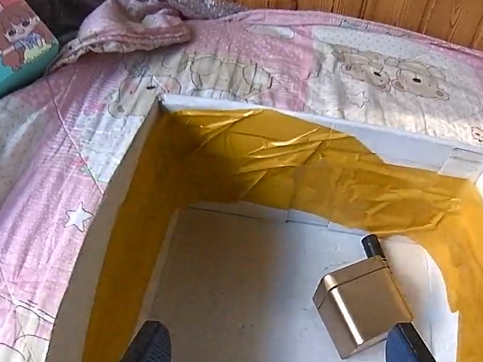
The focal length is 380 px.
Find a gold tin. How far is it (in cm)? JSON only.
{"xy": [363, 308], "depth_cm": 23.8}
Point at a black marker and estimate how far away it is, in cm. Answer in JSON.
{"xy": [372, 245], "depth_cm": 30.4}
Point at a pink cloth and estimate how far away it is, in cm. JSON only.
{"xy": [129, 29], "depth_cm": 38.6}
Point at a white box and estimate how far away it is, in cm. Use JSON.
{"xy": [409, 146], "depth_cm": 22.8}
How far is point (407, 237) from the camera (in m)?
0.311
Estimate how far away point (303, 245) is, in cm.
30.9
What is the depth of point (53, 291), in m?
0.267
